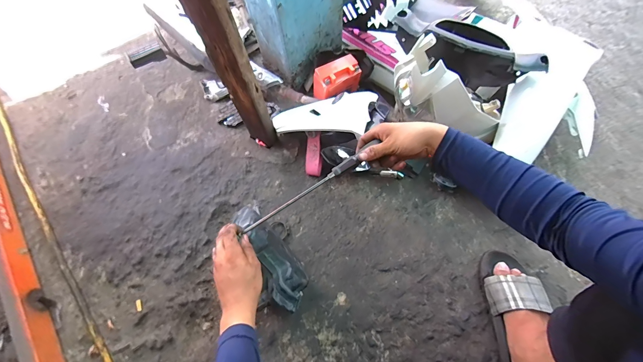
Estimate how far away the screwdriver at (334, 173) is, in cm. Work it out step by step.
Edges: (240, 235), (379, 139)
Actual span across the line of sight ≈ 30.5 cm
Apparent span = sqrt((379 - 240)^2 + (235 - 139)^2) = 169 px
Focal length ≈ 280 px
Distance = focal length * actual span / apparent span = 280 * 30.5 / 169 = 50.5 cm
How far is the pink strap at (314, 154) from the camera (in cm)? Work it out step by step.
Edges: (313, 131), (313, 176)
Actual span across the line of sight ≈ 12.0 cm
Apparent span = 176 - 131 = 45 px
Distance = focal length * actual span / apparent span = 280 * 12.0 / 45 = 74.7 cm
